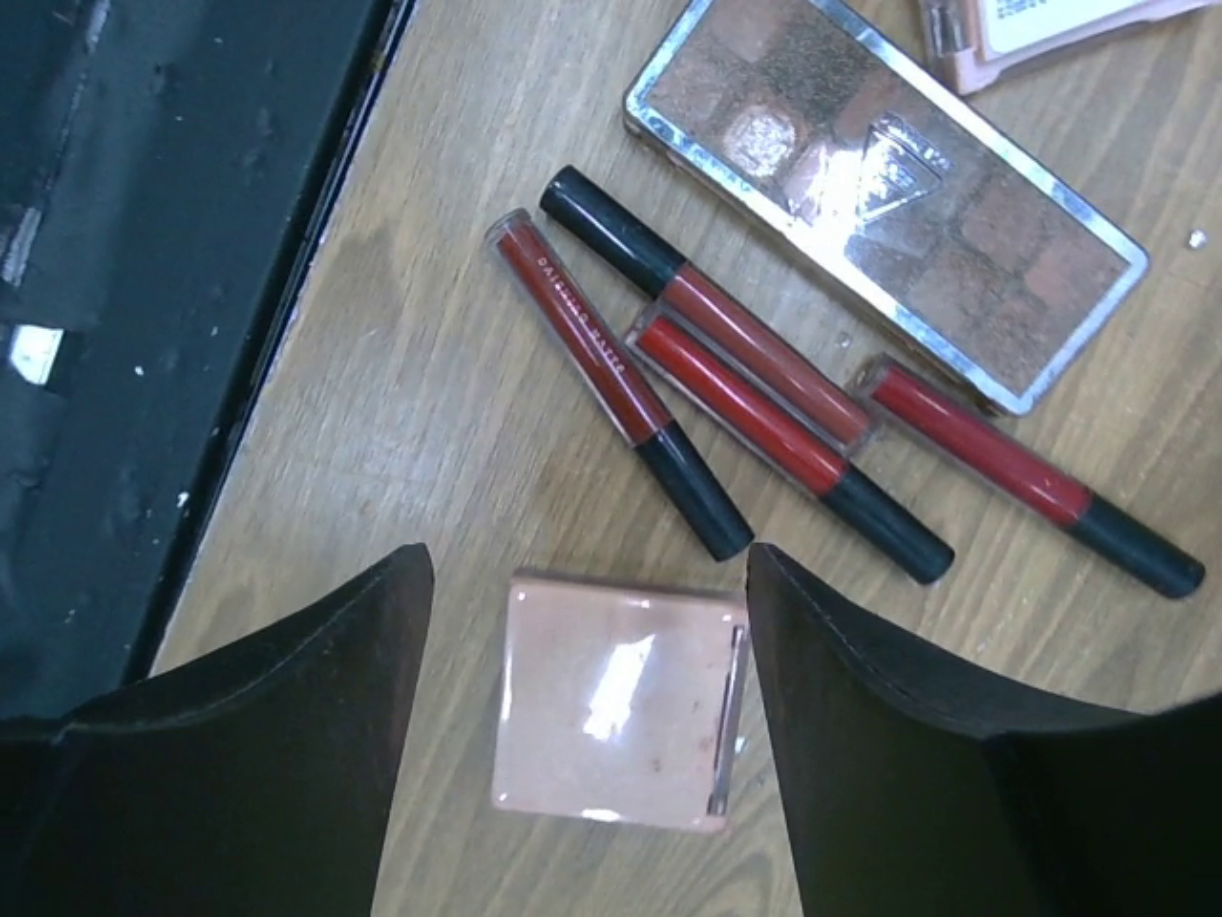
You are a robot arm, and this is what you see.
width of the small palette at (x=621, y=696) in scene = 6.5 centimeters
